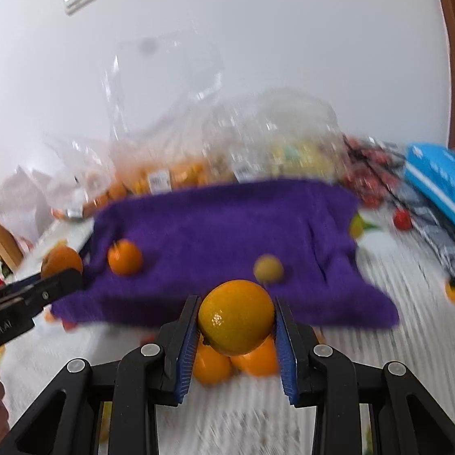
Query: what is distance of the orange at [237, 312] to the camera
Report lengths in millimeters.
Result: 98 mm
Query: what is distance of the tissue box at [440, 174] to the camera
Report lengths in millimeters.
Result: 238 mm
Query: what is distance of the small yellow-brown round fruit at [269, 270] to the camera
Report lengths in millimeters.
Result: 234 mm
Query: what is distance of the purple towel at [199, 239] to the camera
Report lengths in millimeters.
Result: 323 mm
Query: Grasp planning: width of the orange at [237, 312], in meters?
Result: 0.034 m
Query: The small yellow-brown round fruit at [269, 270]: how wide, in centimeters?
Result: 2.9 cm
